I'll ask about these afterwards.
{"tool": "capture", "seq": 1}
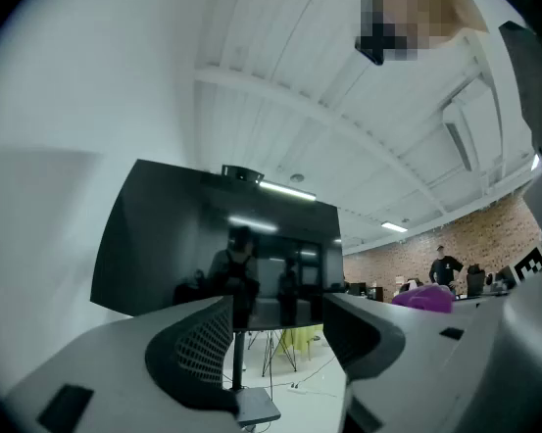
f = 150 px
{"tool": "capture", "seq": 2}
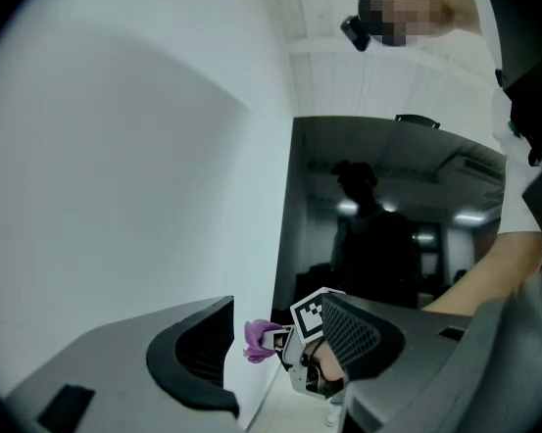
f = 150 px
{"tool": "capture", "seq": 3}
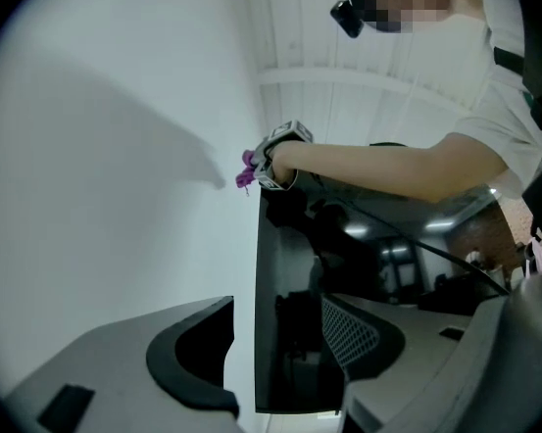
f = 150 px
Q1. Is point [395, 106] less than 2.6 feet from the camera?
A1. No

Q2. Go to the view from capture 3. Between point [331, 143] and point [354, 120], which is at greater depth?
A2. point [331, 143]

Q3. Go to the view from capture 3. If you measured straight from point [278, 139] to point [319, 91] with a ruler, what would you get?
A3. About 4.8 feet, straight-line.

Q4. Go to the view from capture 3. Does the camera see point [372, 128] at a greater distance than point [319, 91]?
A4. Yes

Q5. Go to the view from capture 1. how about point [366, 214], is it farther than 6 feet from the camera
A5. Yes

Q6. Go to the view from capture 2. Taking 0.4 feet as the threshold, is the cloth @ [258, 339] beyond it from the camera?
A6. Yes

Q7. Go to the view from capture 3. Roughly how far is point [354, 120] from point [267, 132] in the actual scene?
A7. It's about 3.4 feet.

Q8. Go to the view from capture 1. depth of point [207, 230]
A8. About 2.0 feet from the camera.

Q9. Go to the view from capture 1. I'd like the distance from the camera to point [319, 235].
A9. Its depth is about 2.7 feet.

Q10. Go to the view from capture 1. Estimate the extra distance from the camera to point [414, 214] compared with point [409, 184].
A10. Depth difference is 3.0 feet.

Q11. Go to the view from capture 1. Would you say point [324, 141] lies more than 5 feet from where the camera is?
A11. Yes

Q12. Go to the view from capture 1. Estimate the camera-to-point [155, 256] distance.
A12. The camera is 1.7 feet from point [155, 256].

